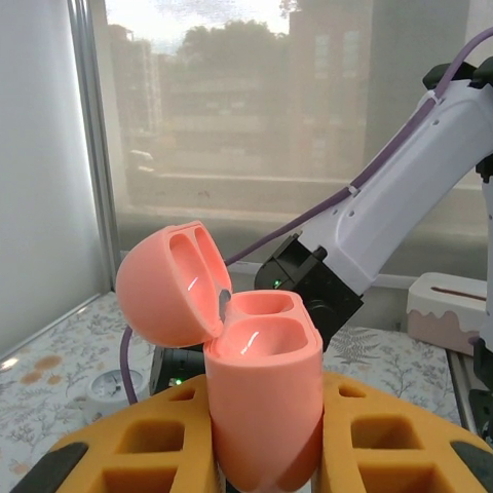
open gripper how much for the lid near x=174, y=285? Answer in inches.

0.8 in

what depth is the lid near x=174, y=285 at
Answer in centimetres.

6.4 cm

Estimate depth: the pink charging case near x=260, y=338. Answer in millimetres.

71 mm

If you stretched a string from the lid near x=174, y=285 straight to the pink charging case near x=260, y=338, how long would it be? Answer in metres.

0.018 m

